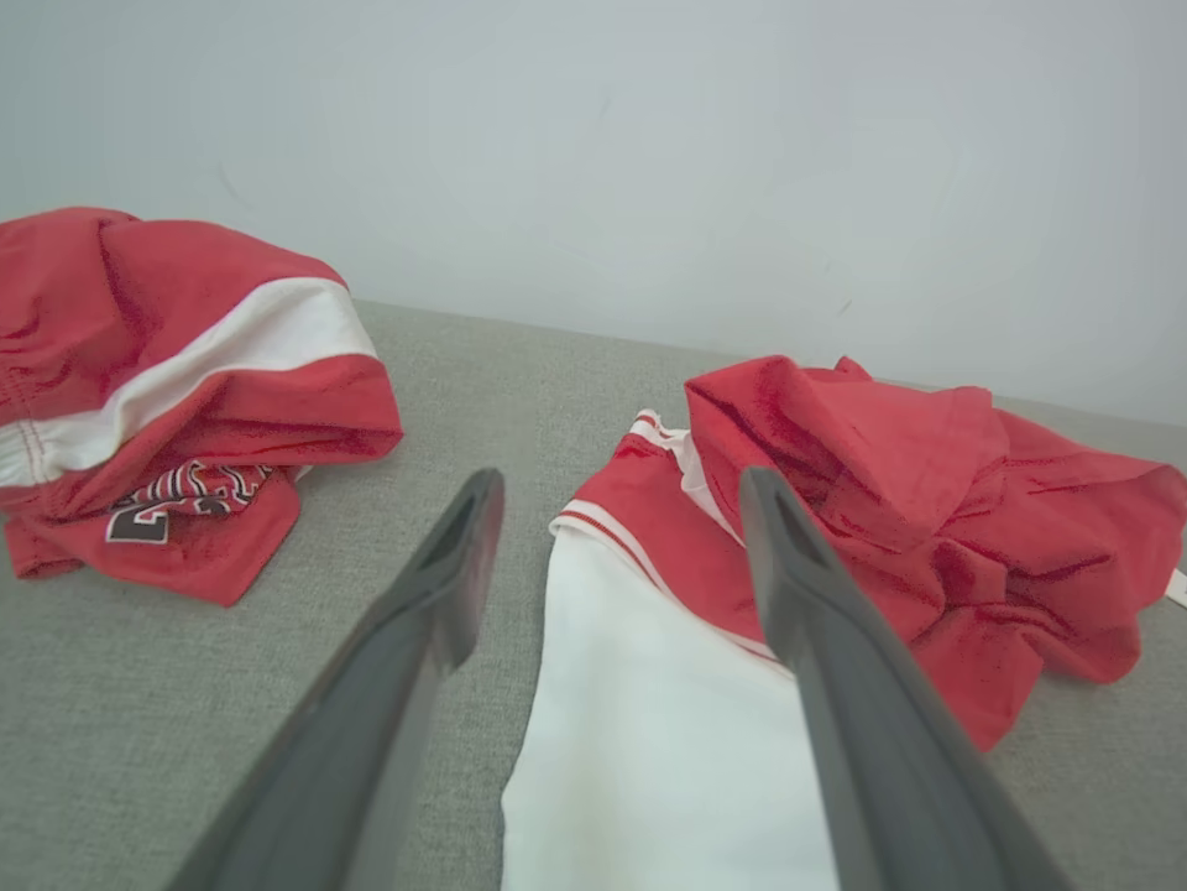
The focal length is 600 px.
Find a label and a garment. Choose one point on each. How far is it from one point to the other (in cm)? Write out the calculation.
Label: pixel (1183, 592), depth ≈ 29.8 cm
Garment: pixel (100, 369), depth ≈ 19.2 cm
Difference across the image ≈ 47.2 cm
Depth difference = 29.8 - 19.2 = 10.6 cm
Total distance = sqrt(difference across the image^2 + depth difference^2) = sqrt(47.2^2 + 10.6^2) = 48.4 cm
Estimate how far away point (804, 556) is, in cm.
9.1
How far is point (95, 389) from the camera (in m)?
0.192
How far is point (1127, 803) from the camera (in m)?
0.208
